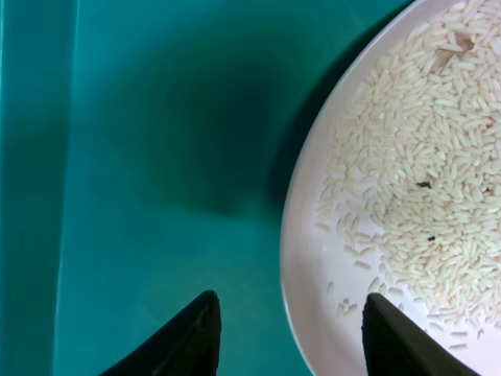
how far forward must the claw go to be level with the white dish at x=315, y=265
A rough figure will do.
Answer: Approx. 3 centimeters.
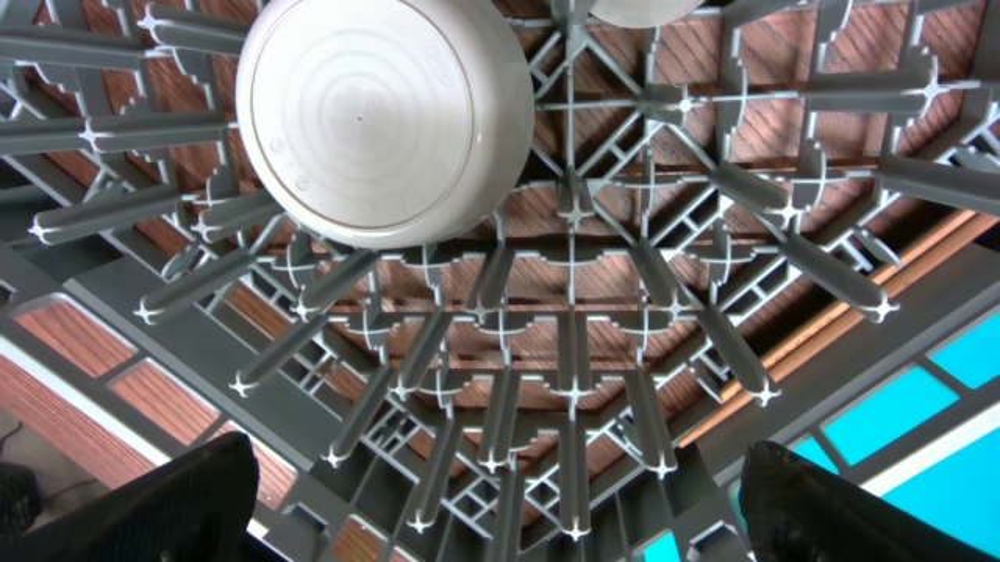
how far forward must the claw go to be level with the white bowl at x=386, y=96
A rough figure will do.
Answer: Approx. 11 centimeters.
